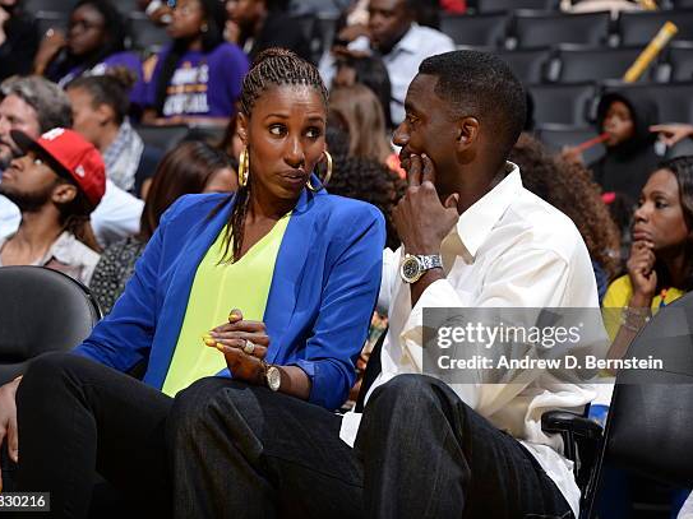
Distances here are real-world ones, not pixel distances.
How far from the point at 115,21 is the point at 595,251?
6.66 meters

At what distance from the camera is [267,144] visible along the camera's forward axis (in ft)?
19.1

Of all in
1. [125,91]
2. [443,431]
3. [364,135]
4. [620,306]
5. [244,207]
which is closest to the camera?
[443,431]

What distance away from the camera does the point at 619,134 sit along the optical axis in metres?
11.8

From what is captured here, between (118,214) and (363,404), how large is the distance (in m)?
4.08

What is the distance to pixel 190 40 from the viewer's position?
14010mm

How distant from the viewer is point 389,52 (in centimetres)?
1407

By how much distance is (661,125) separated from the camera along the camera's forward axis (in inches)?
467

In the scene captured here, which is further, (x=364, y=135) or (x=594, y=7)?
(x=594, y=7)

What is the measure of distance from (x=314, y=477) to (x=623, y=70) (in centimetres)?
970

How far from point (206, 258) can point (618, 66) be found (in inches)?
351

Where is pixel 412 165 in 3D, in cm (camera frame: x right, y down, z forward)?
(14, -20, 569)

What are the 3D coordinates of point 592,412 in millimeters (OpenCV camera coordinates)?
(611, 380, 6760)

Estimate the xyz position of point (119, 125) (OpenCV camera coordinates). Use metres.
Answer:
(-1.00, -0.59, 11.96)

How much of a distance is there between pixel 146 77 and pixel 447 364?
9412 mm

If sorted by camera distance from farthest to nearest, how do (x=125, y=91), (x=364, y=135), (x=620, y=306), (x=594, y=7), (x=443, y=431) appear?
(x=594, y=7) → (x=125, y=91) → (x=364, y=135) → (x=620, y=306) → (x=443, y=431)

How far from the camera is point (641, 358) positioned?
567cm

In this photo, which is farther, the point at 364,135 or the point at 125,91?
the point at 125,91

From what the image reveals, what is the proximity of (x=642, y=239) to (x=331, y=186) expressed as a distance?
0.94 metres

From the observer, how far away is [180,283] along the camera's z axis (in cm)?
587

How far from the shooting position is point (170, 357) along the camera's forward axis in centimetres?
585

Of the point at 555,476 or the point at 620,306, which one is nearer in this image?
the point at 555,476

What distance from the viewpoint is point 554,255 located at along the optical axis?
209 inches
